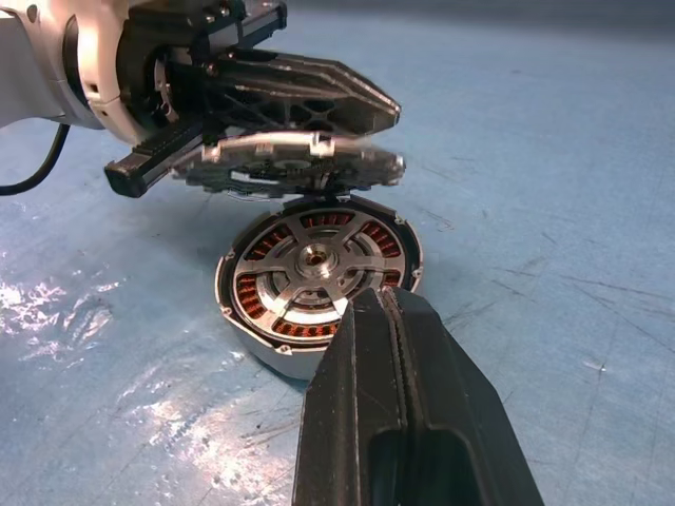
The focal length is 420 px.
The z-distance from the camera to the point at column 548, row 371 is 18.0 centimeters.
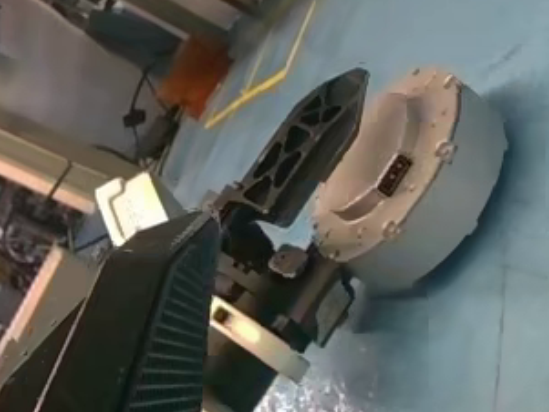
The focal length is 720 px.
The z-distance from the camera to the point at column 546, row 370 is 23.1 centimeters.
